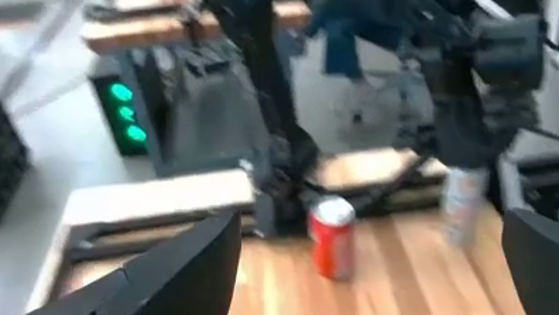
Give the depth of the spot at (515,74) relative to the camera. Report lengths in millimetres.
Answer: ~443 mm
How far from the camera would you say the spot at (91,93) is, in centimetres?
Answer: ~311.4 cm
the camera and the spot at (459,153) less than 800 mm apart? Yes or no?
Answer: Yes
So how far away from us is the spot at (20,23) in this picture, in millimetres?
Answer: ~4236 mm
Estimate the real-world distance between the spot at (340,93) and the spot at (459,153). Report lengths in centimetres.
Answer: ~225.0 cm
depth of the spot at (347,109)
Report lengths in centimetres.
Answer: ~262.1 cm
